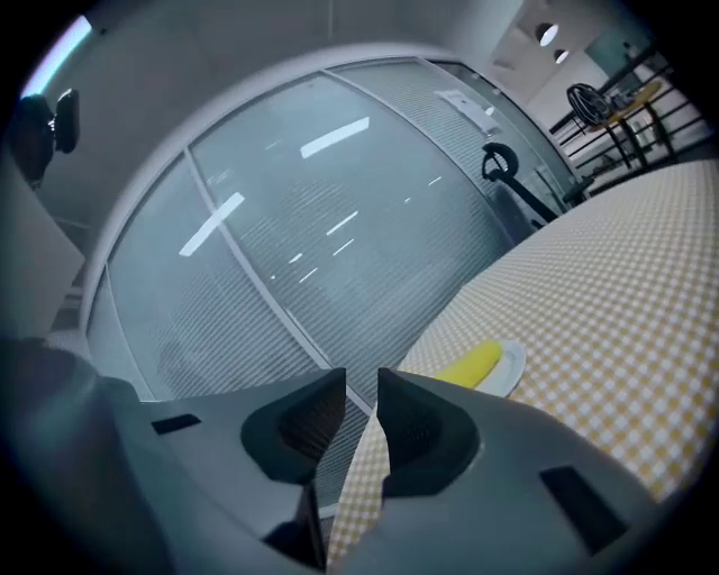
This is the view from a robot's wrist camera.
1. Does this frame include the corn?
yes
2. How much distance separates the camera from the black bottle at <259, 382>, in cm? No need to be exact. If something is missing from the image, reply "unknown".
unknown
3. Camera distance of the spot at <212, 340>, in cm? No need to be exact.
58
4. what is distance of the spot at <269, 144> to the camera
Measure in cm. No need to be exact.
64
